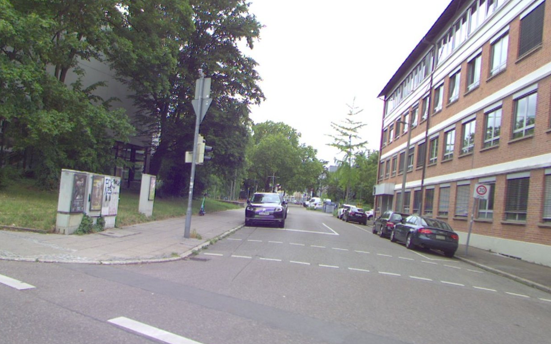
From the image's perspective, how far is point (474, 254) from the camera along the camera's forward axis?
68.5ft

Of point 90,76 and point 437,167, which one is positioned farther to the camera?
point 437,167

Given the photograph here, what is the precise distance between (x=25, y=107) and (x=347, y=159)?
1722 inches

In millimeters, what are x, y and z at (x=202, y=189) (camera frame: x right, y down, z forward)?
(-6813, 1545, 40399)

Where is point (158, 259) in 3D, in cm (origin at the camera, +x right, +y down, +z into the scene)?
(-235, 171, 865)

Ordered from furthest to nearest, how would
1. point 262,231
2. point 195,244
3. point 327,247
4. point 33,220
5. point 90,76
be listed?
1. point 90,76
2. point 262,231
3. point 327,247
4. point 195,244
5. point 33,220

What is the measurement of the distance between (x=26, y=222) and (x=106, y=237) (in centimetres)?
189

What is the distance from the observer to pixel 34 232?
930 cm

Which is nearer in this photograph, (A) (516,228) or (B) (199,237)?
(B) (199,237)

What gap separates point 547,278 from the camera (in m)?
14.4

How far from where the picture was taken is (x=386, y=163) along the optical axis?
51.8 m

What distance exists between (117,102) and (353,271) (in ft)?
86.8

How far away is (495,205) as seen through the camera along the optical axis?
23408mm

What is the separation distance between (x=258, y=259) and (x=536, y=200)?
47.2ft

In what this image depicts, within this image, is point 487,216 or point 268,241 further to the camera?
point 487,216

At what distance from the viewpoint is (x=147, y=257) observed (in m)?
8.65

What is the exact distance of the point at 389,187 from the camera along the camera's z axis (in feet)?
150

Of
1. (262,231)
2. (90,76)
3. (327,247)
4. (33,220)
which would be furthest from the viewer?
(90,76)

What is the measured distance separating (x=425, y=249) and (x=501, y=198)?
4.65 metres

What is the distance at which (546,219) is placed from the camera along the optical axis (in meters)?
19.2

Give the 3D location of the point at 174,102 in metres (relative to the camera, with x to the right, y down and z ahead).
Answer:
(-6.93, -4.52, 29.62)

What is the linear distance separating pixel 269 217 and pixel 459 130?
49.6 feet

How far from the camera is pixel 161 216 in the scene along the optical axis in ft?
61.2
